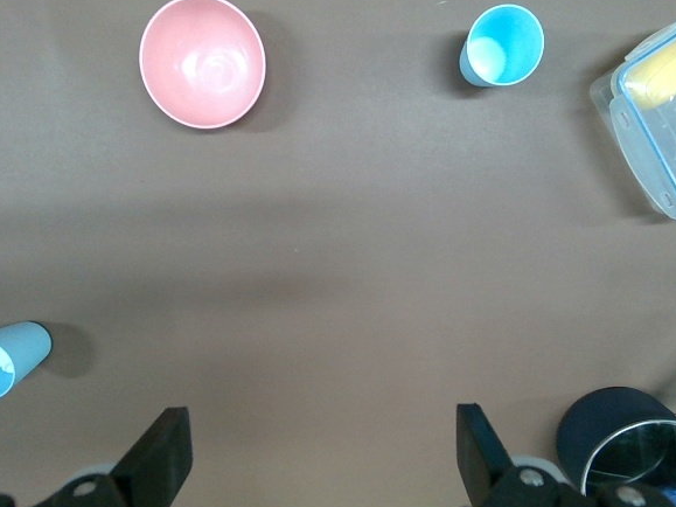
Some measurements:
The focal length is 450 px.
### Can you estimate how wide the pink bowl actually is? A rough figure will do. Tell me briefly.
It's about 5 inches across.

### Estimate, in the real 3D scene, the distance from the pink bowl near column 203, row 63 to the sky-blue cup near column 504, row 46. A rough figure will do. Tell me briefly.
My estimate is 13 inches.

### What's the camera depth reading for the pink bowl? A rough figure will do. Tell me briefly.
20 inches.

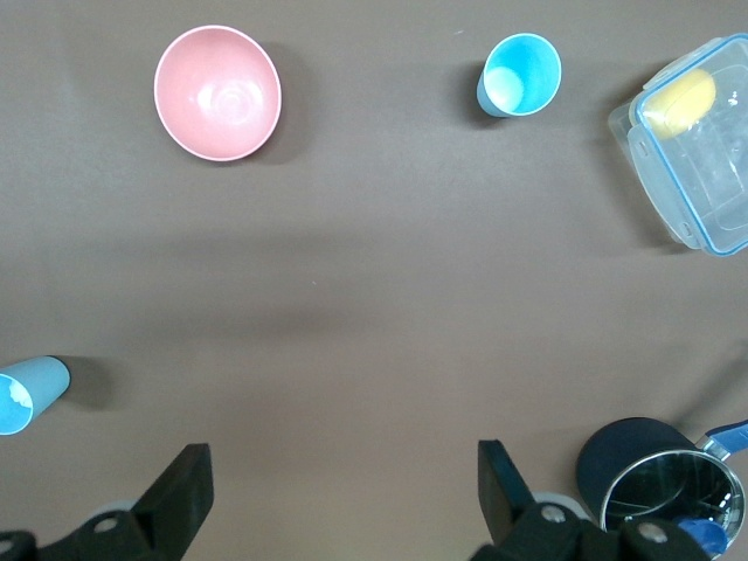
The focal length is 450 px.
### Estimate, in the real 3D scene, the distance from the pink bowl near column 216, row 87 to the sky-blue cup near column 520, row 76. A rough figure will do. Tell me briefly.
My estimate is 13 inches.

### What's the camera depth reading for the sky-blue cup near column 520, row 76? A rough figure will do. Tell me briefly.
20 inches.

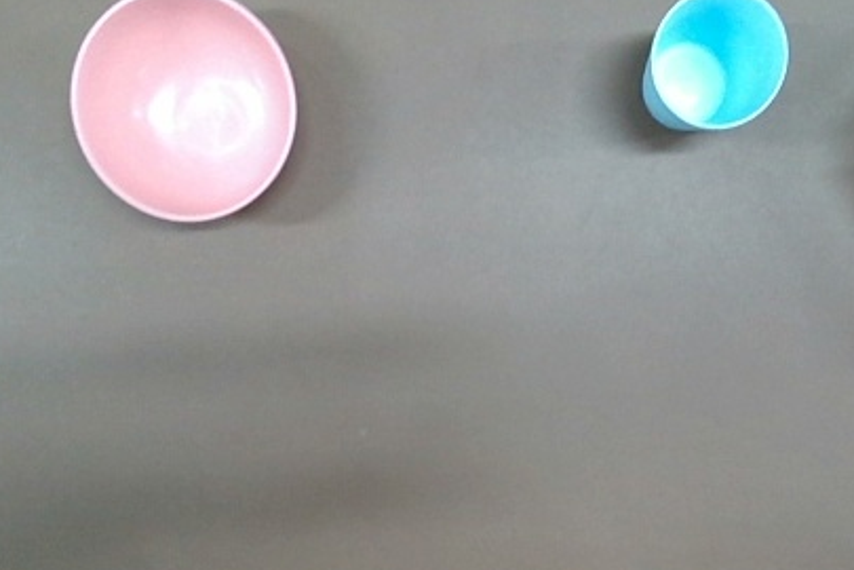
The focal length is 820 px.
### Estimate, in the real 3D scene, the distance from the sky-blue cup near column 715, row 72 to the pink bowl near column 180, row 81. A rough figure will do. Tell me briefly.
My estimate is 13 inches.

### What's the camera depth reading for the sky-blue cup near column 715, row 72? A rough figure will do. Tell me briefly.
20 inches.

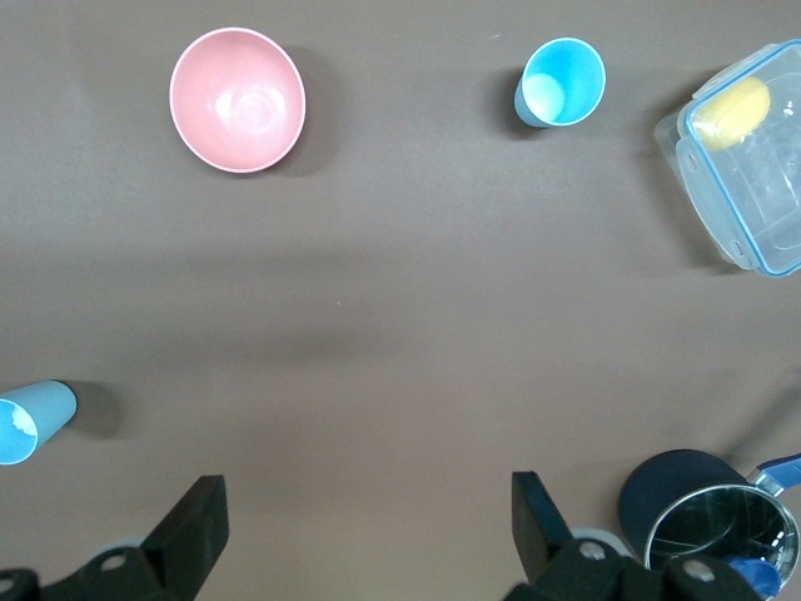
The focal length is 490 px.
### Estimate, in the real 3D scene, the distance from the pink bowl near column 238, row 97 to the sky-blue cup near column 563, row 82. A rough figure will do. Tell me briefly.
My estimate is 13 inches.

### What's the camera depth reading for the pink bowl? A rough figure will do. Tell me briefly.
20 inches.

